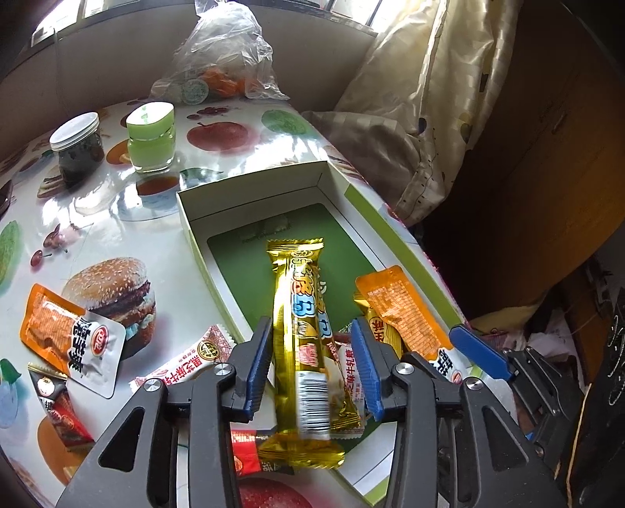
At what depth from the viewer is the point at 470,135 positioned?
0.424m

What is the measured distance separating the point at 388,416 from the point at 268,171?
19.0 centimetres

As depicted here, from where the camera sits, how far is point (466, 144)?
0.446m

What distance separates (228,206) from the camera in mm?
193

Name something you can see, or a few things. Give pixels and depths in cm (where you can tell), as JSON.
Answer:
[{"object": "long gold snack bar", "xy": [301, 332], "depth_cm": 11.0}, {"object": "clear plastic bag", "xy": [222, 58]}, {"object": "dark jar", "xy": [77, 148]}, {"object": "open green-lined box", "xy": [249, 203], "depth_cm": 20.5}, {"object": "red packet", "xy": [62, 411]}, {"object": "pink candy packet", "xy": [183, 364], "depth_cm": 11.3}]

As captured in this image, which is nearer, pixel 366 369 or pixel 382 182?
pixel 366 369

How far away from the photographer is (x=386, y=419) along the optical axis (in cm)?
6.3

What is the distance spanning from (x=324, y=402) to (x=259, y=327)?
0.151 feet

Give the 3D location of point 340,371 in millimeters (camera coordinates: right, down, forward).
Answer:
(16, 59, 122)

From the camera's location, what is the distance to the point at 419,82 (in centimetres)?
40.3

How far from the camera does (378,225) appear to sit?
0.672ft

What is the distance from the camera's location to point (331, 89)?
52.1cm

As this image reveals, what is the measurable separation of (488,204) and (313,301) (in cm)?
85.7

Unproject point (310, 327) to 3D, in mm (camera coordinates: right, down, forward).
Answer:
(0, 31, 111)

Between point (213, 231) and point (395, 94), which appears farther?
point (395, 94)

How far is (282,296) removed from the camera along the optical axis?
119 mm

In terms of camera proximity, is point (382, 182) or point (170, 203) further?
point (382, 182)

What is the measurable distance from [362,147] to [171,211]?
1.505 ft
